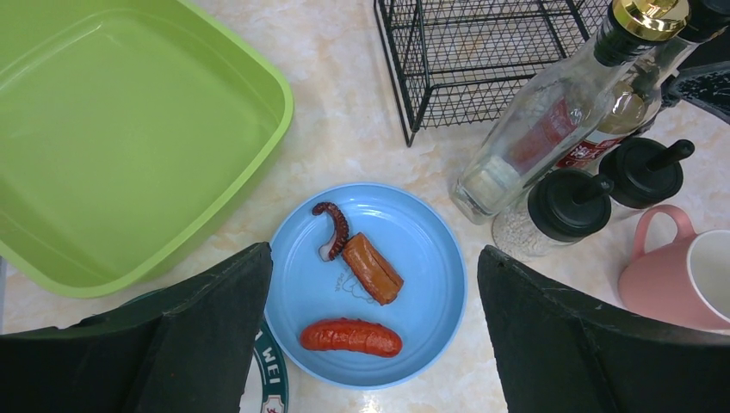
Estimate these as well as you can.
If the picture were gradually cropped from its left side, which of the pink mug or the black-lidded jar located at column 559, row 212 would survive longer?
The pink mug

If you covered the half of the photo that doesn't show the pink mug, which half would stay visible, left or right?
Right

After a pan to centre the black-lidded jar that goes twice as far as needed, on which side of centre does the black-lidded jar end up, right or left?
Left

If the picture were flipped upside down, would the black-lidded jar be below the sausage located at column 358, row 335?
Yes

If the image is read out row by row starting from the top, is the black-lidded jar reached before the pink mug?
Yes

